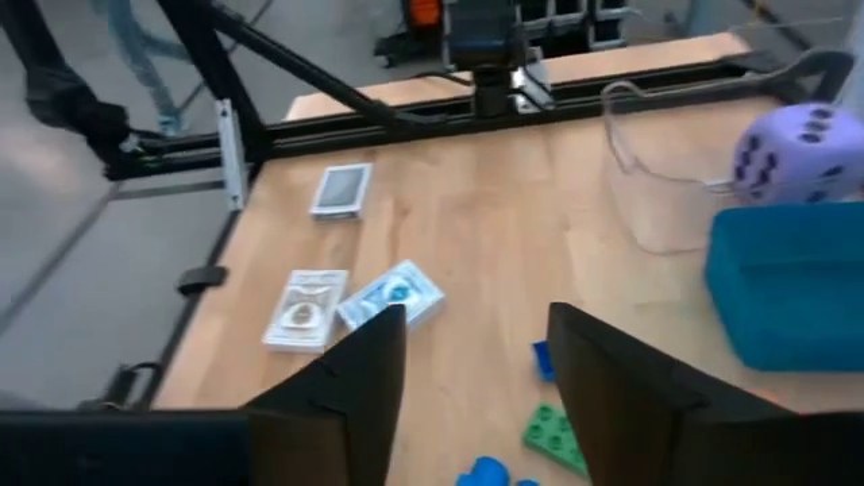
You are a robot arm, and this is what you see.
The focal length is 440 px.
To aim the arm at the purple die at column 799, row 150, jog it 31.5 cm right and 0.0 cm up.
